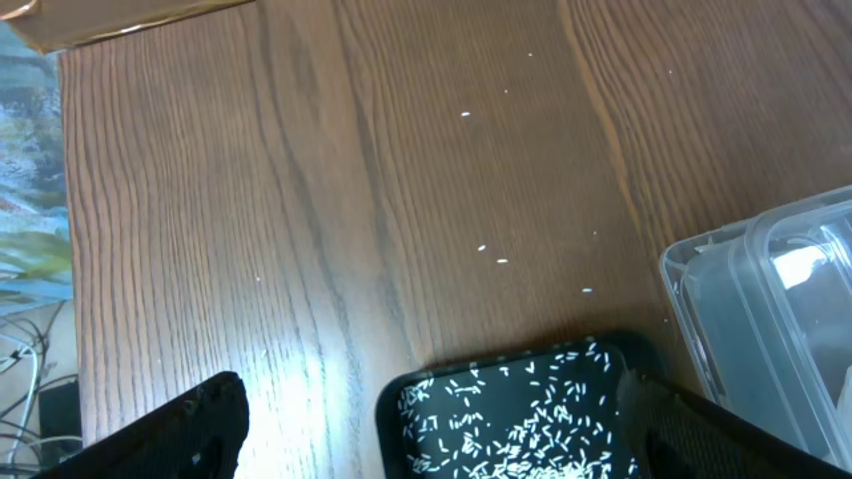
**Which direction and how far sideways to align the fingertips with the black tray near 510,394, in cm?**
right by 5.9 centimetres

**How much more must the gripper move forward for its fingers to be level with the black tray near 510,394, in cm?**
16.0 centimetres

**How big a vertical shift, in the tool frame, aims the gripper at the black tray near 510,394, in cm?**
down by 16.4 centimetres

